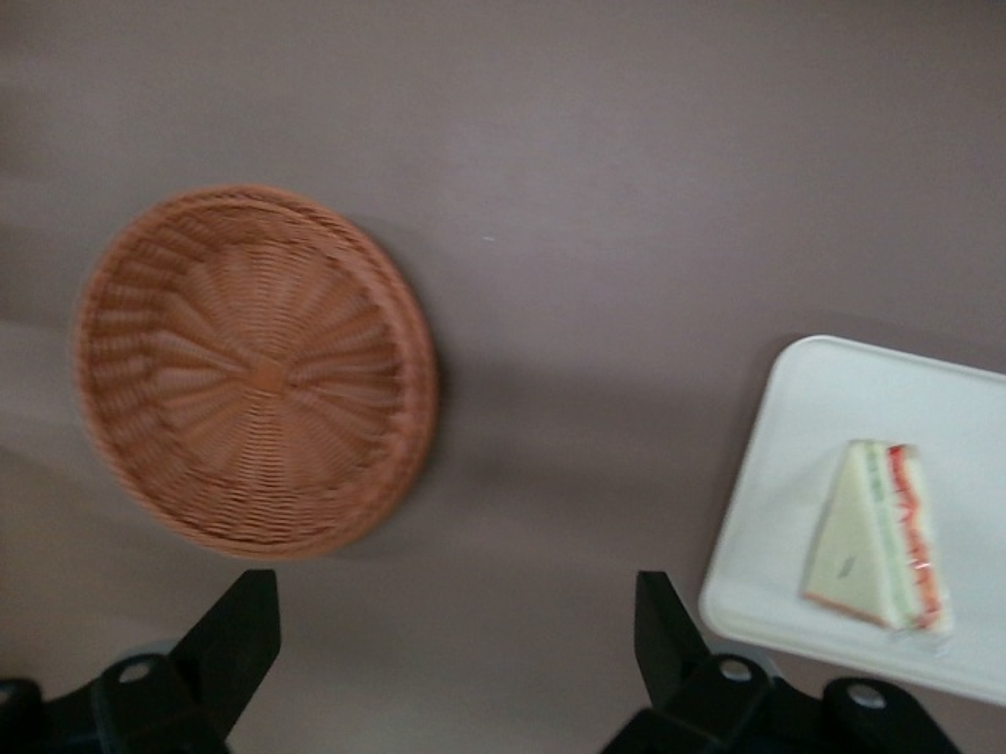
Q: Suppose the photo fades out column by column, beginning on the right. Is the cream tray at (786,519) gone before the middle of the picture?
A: yes
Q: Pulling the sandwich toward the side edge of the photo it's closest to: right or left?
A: right
